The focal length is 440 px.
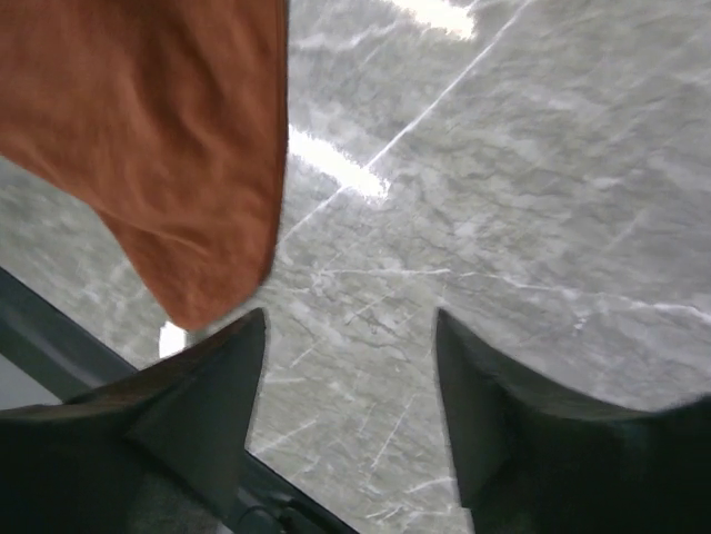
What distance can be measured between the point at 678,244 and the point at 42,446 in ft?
0.889

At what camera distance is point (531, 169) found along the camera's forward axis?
0.241 m

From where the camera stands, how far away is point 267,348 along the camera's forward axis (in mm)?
357

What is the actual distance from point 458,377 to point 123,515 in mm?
71

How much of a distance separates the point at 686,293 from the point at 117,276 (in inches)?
17.03

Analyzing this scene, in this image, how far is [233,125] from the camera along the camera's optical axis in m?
0.296

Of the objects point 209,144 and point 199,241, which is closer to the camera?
point 209,144

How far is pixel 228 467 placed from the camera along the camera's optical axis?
4.11 inches

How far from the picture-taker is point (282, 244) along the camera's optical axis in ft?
1.042

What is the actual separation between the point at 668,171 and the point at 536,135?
0.067 metres

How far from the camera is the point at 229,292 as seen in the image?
35.0cm

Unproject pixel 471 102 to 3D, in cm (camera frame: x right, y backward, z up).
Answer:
(6.0, -24.1, 9.0)

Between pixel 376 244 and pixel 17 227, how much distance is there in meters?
0.381

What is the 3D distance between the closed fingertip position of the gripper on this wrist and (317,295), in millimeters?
175

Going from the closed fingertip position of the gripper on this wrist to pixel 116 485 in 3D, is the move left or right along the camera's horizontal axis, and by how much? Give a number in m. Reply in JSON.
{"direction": "left", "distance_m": 0.030}

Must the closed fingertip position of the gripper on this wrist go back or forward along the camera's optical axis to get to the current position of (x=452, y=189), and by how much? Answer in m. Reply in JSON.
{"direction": "forward", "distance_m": 0.111}

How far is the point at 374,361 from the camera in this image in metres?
0.322

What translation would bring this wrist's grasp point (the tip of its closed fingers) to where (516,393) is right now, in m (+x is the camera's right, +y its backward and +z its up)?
(0.032, 0.072, -0.004)

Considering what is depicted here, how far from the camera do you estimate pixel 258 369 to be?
0.132 metres

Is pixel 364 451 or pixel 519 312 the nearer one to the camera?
pixel 519 312

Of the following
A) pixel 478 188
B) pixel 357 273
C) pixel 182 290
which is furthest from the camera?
pixel 182 290

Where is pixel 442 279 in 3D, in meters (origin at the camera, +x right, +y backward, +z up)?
(0.051, -0.282, -0.010)

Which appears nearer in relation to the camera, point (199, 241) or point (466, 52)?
point (466, 52)

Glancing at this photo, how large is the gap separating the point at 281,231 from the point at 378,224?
2.93 inches

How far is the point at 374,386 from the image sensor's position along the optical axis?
0.330 m

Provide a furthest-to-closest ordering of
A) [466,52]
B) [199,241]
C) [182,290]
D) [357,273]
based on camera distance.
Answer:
1. [182,290]
2. [199,241]
3. [357,273]
4. [466,52]

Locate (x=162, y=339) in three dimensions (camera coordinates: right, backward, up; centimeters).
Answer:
(-18.6, -40.2, -6.9)
